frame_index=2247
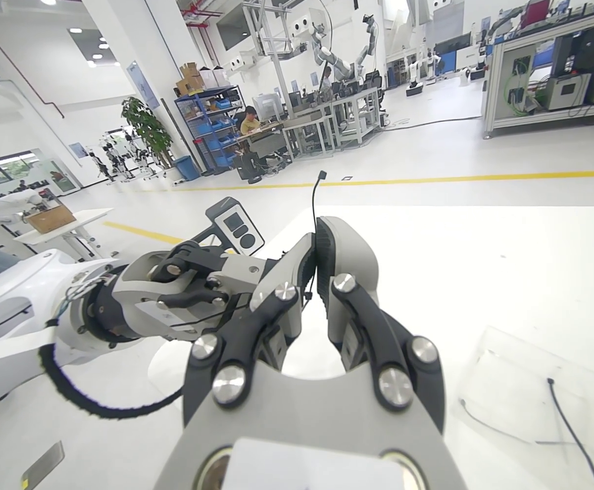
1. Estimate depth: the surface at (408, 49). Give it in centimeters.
Maybe 455 centimeters.
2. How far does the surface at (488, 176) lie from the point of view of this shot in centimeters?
Roughly 177 centimeters from the viewpoint.
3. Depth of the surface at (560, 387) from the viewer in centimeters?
Roughly 21 centimeters.
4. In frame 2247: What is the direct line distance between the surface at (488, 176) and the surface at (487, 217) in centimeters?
Straight line: 192 centimeters.
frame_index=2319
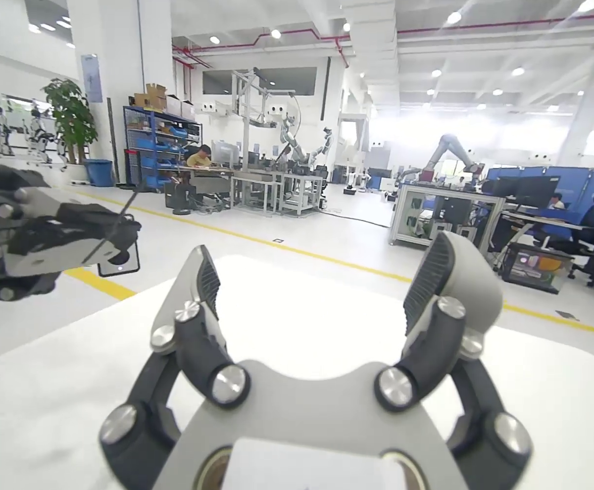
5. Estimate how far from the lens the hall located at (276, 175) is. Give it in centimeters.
417 centimeters or so.
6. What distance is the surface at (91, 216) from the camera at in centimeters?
I'd estimate 14 centimeters.
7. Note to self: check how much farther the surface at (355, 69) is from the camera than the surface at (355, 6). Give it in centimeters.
About 210 centimeters further away.
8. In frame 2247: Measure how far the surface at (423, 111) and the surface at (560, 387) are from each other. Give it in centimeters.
Straight line: 525 centimeters.
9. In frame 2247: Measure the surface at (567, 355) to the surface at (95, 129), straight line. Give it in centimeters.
Just about 809 centimeters.
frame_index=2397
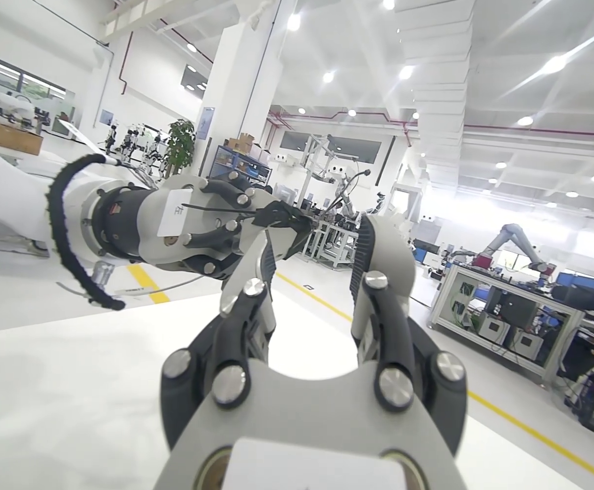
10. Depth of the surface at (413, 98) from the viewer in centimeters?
401 centimeters or so.
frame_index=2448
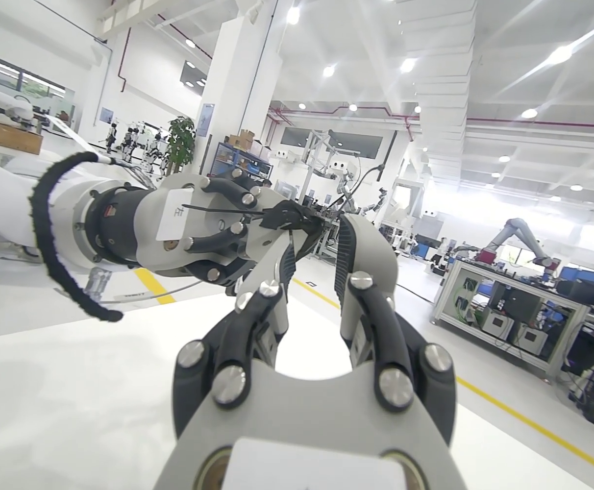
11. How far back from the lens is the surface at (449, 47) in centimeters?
Approximately 299 centimeters.
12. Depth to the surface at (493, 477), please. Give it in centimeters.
Looks like 34 centimeters.
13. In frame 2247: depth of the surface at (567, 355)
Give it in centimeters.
I'd say 23 centimeters.
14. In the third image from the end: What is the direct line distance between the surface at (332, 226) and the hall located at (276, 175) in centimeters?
Around 146 centimeters, point to point.
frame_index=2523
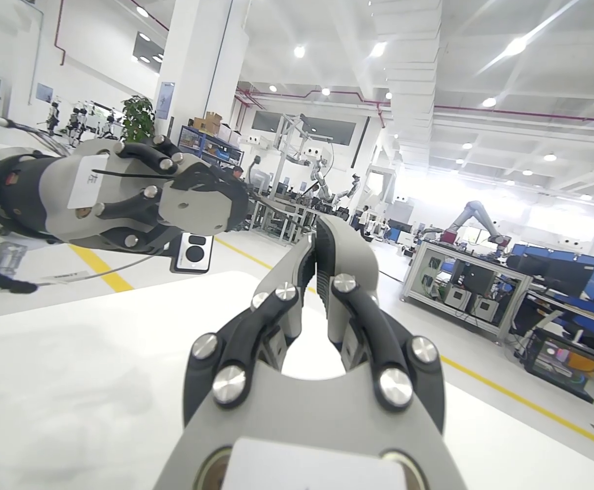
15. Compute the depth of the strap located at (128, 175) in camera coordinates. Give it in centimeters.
Somewhere near 15 centimeters.
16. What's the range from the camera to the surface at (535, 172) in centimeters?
That's 506 centimeters.
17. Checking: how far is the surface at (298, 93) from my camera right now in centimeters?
622 centimeters from the camera.
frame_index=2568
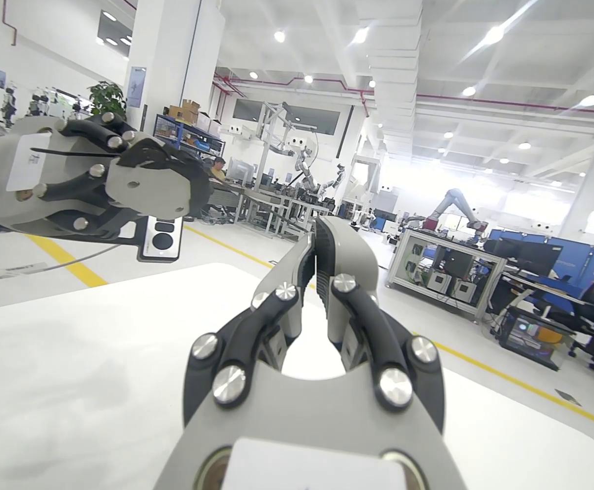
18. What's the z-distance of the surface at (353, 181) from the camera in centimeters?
Its depth is about 632 centimeters.
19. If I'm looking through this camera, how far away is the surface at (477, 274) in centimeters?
It's 291 centimeters away.
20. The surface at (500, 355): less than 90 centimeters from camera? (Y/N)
N
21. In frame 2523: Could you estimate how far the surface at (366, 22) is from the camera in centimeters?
Somewhere near 346 centimeters.
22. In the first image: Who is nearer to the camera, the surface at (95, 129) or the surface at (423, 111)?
The surface at (423, 111) sits closer.
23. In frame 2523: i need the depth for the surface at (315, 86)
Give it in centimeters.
Roughly 584 centimeters from the viewpoint.
